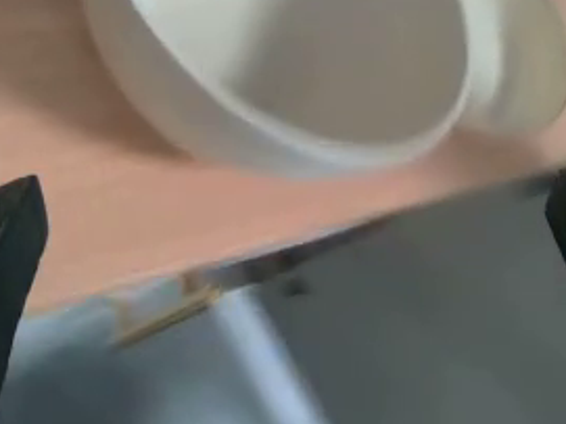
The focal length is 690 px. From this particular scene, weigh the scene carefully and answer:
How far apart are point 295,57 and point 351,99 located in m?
0.027

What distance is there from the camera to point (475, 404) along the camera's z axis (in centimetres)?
76.0

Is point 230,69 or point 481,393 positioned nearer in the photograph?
point 230,69

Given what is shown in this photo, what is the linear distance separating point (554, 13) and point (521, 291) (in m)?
0.328

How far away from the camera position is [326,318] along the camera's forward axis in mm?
903

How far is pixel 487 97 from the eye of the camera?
321 millimetres

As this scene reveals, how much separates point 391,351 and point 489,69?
1.825 ft

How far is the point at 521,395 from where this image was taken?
70.7 centimetres

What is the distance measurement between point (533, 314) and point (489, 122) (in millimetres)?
389

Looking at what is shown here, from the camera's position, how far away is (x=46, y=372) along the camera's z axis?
3.012 feet

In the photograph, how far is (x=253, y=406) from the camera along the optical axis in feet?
3.585

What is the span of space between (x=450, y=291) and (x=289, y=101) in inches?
20.37

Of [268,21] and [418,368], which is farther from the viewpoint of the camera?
[418,368]

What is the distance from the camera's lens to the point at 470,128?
316 millimetres

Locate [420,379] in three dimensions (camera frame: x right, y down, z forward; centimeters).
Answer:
(16.2, 19.9, 81.1)

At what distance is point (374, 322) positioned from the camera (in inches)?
32.83

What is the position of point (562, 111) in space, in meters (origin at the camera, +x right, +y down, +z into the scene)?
(0.144, -0.052, 0.359)

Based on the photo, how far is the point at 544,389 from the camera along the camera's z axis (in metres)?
0.682

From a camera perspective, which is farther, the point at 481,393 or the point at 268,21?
the point at 481,393

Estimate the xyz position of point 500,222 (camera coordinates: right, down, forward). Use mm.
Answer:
(202, 10, 647)

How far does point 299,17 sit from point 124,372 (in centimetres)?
82.4
